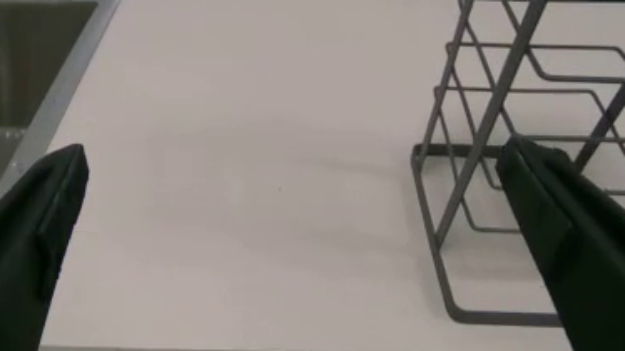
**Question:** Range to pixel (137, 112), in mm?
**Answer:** Pixel (137, 112) sits about 456 mm away.

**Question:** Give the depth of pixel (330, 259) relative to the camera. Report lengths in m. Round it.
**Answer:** 0.36 m.

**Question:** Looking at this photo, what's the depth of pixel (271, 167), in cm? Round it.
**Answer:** It's 42 cm away.

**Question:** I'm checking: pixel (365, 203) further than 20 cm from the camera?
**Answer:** Yes.

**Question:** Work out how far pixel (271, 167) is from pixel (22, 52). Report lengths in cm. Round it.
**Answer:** My estimate is 39 cm.

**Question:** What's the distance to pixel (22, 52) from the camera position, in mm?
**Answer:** It's about 615 mm away.

